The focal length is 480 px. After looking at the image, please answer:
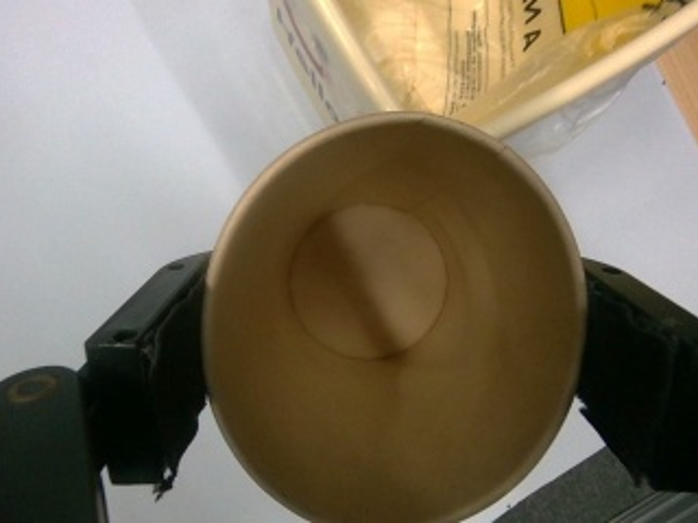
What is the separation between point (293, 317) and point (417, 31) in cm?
23.7

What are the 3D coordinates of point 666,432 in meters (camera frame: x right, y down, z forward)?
(0.046, 0.025, 0.070)

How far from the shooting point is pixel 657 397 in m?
0.07

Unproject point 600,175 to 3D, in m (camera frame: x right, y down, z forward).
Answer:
(0.177, -0.061, 0.336)

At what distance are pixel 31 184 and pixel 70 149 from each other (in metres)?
0.03

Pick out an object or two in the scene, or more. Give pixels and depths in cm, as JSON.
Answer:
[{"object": "empty paper cup", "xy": [393, 317], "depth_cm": 16.3}]

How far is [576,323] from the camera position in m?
0.09

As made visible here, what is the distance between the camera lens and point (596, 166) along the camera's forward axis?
335 millimetres

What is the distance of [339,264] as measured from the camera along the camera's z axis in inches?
6.34

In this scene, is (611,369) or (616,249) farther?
(616,249)

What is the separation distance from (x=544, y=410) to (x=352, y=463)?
0.126 feet

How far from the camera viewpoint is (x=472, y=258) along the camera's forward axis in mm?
130

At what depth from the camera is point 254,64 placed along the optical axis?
0.30m

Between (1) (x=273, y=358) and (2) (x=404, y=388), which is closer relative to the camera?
(1) (x=273, y=358)

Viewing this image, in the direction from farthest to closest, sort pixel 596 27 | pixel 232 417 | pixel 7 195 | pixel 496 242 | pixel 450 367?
1. pixel 7 195
2. pixel 596 27
3. pixel 450 367
4. pixel 496 242
5. pixel 232 417

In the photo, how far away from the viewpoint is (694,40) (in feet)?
1.18

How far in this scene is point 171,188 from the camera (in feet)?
0.99
